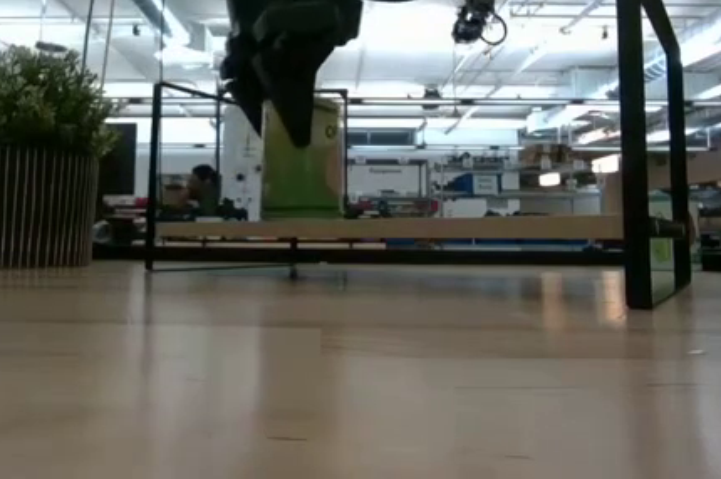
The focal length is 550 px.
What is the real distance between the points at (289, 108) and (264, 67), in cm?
3.6
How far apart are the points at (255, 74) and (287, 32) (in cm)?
14.4
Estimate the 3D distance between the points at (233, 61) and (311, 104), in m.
0.122
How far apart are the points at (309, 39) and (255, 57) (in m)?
0.041
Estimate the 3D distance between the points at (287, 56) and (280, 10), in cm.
3.9
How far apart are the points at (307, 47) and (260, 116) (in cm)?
12.3
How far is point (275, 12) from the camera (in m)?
0.364
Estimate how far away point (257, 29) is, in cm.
37.1
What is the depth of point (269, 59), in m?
0.393
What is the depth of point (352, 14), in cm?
45.8
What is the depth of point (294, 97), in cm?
41.0
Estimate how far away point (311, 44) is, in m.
0.391
